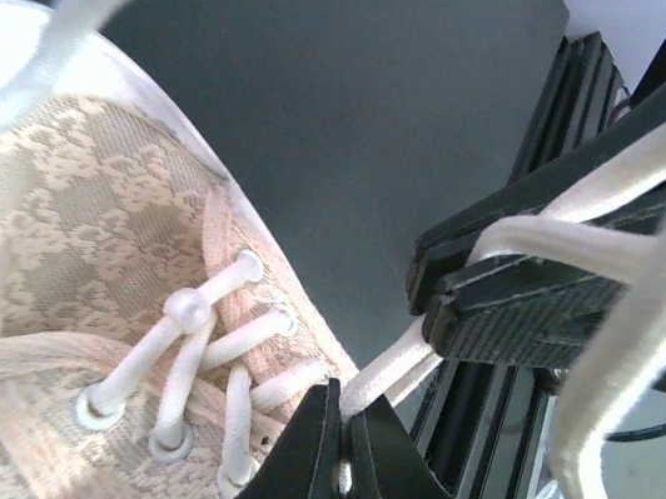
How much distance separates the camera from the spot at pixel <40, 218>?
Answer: Depth: 10.3cm.
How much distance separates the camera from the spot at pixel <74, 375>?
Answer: Depth: 9.5cm.
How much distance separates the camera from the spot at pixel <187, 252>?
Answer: Depth: 12.8cm.
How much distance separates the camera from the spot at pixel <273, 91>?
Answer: Depth: 20.6cm.
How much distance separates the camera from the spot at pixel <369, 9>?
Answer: Depth: 26.0cm.
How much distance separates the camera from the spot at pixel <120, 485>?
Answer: Depth: 9.6cm.
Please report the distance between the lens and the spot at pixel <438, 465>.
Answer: That's 24.0cm.
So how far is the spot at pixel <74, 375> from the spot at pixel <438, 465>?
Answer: I get 19.4cm.
